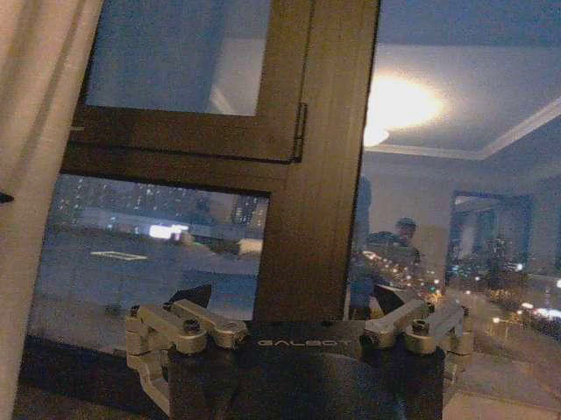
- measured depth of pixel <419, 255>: 65.8 centimetres
